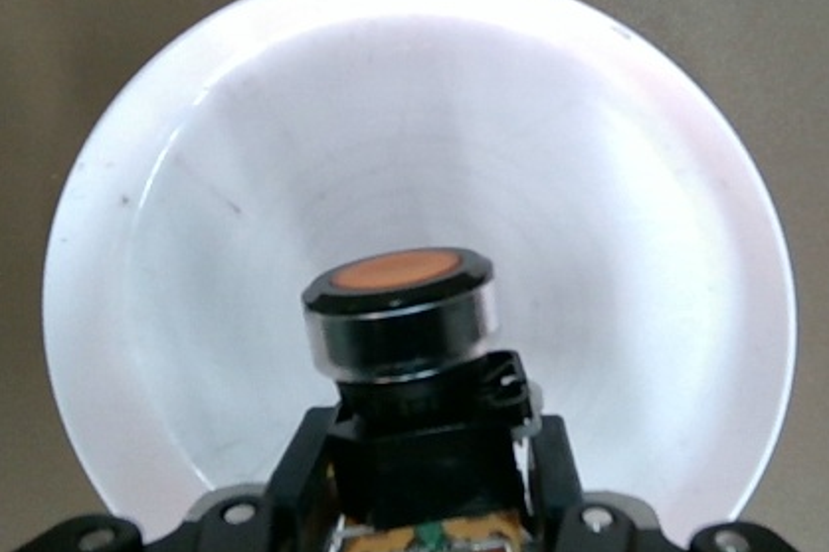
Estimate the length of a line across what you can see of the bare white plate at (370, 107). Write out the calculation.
True span ≈ 18.0 cm
Opposite edges: (50, 247), (786, 255)
Span in the image = √((786 − 50)² + (255 − 247)²) = 736 px
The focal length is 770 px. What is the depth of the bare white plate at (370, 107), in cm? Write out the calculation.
Depth = focal length × true span / span in the image = 770 × 18.0 / 736 = 18.8 cm
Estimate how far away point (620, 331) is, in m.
0.201
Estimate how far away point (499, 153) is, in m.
0.191
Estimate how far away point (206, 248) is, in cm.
19.8
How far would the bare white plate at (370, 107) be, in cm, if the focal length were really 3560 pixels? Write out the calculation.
Depth = focal length × true span / span in the image = 3560 × 18.0 / 736 = 87.1 cm
